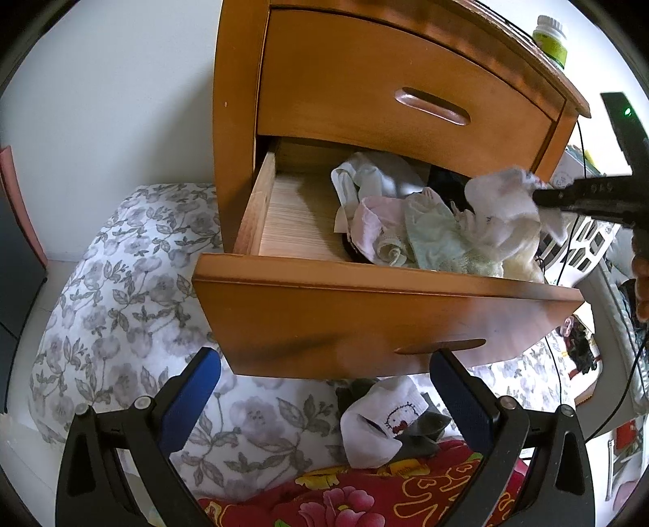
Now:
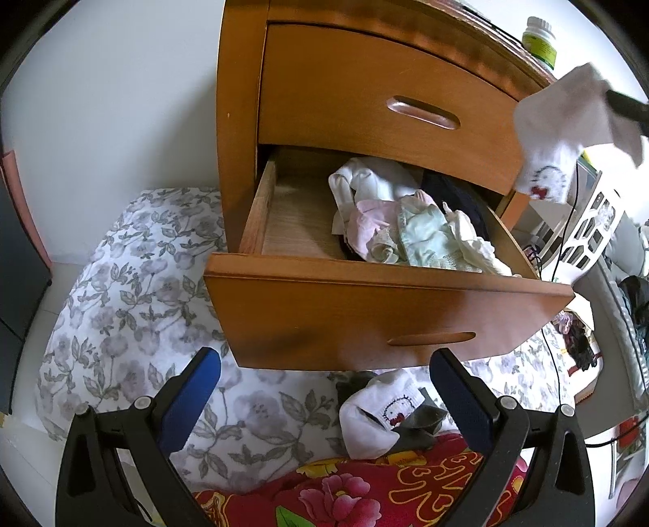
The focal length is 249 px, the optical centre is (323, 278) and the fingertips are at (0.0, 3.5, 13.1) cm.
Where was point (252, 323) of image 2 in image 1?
[248, 330]
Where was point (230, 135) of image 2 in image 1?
[227, 125]
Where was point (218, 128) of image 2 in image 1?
[214, 118]
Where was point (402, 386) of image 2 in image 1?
[405, 393]
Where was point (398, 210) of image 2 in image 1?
[405, 208]
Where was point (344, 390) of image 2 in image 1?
[344, 396]
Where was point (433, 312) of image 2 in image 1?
[440, 318]
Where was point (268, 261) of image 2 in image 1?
[263, 263]
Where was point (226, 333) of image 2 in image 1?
[218, 339]
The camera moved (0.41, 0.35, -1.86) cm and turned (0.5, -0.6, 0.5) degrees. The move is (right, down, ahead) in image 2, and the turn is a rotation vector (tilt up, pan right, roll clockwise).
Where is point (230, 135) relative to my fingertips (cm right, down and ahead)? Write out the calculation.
In image 1: (227, 125)
Lens distortion: too large to triangulate
Depth ≈ 23.2 cm
Right of the camera ≈ -10.5 cm
Down from the camera ≈ -16.1 cm
Offset = (right, down, depth) - fingertips = (-10.5, -16.1, 23.2) - (0.0, 3.5, 13.1) = (-10.5, -19.6, 10.1) cm
Between the fingers? no
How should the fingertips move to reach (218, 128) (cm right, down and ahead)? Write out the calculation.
In image 1: (214, 118)
Lens distortion: too large to triangulate
Depth ≈ 22.3 cm
Right of the camera ≈ -11.8 cm
Down from the camera ≈ -16.7 cm
Offset = (right, down, depth) - fingertips = (-11.8, -16.7, 22.3) - (0.0, 3.5, 13.1) = (-11.8, -20.2, 9.2) cm
Between the fingers? no
